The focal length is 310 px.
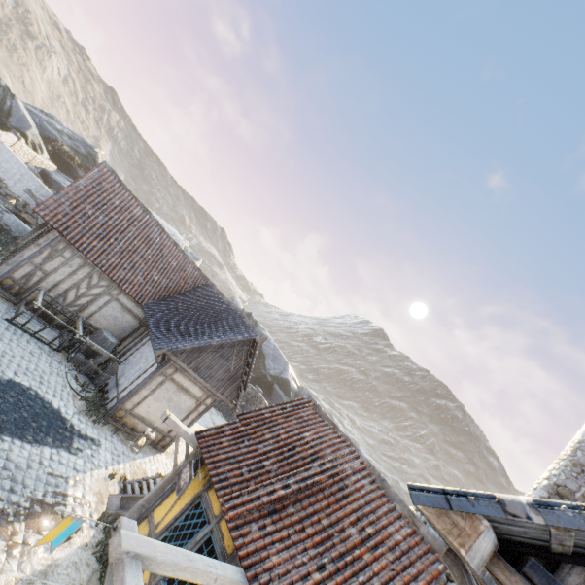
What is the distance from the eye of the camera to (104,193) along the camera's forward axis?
14.0 m

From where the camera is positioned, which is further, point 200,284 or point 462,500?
point 200,284

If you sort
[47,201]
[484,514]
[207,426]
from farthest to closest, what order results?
[207,426] → [47,201] → [484,514]

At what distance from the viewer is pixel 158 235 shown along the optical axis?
53.2 ft

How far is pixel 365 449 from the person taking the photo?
2370 inches

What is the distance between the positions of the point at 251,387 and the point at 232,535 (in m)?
20.4

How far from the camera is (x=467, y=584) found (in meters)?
2.63

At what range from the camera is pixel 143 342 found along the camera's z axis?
1382cm

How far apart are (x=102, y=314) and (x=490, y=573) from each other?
1521cm

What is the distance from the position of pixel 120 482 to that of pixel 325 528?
6565 mm

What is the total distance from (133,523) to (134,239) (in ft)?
42.6

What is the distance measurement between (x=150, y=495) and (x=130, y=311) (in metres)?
8.50

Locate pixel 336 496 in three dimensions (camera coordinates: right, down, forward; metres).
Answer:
(1.04, 4.74, 7.29)

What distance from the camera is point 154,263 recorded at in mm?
15610

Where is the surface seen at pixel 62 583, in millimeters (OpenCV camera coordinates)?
(-4403, 5586, 6144)

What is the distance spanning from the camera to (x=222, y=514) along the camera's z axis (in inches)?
273

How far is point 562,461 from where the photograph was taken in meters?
6.25

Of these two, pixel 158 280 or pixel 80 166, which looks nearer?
pixel 158 280

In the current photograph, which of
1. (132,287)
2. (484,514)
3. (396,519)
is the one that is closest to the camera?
(484,514)

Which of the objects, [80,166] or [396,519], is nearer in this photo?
[396,519]

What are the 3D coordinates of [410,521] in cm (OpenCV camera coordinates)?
(261, 504, 688)

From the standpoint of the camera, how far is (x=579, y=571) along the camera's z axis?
1985 mm

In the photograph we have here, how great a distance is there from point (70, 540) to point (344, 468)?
6.26 m
